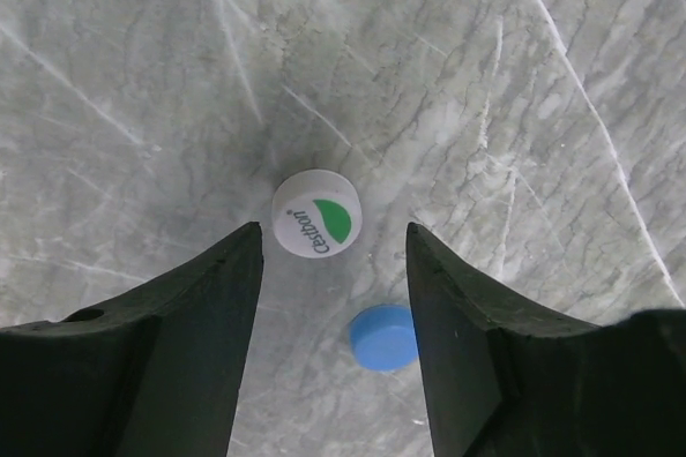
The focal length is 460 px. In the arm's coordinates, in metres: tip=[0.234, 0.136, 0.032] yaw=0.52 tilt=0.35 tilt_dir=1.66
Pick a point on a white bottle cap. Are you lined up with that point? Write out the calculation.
White bottle cap: at (318, 215)
Where the gripper would land: (329, 217)
Offset right in the image ≈ -0.003 m
Offset up in the image ≈ 0.001 m
Image right, in the arm's axes = (cos(yaw), sin(yaw)) = (cos(0.52), sin(0.52)) = (0.868, 0.497)
Image up, in the arm's axes = (-sin(yaw), cos(yaw)) = (-0.497, 0.868)
Move = offset right × image right + offset up × image up = -0.003 × (0.868, 0.497) + 0.001 × (-0.497, 0.868) = (-0.003, -0.001) m
New position = tip + move = (0.234, 0.136) + (-0.003, -0.001) = (0.231, 0.135) m
Distance to move = √((-0.003)² + (-0.001)²) = 0.003 m
Lined up (within 0.02 m)? 0.003 < 0.02, so yes
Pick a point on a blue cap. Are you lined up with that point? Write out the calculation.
Blue cap: at (381, 332)
Where the gripper would land: (329, 217)
Offset right in the image ≈ 0.022 m
Offset up in the image ≈ -0.069 m
Image right, in the arm's axes = (cos(yaw), sin(yaw)) = (cos(0.52), sin(0.52)) = (0.868, 0.497)
Image up, in the arm's axes = (-sin(yaw), cos(yaw)) = (-0.497, 0.868)
Move = offset right × image right + offset up × image up = 0.022 × (0.868, 0.497) + (-0.069) × (-0.497, 0.868) = (0.053, -0.049) m
New position = tip + move = (0.234, 0.136) + (0.053, -0.049) = (0.287, 0.087) m
Distance to move = √(0.053² + (-0.049)²) = 0.072 m
Lined up (within 0.02 m)? 0.072 ≥ 0.02, so no
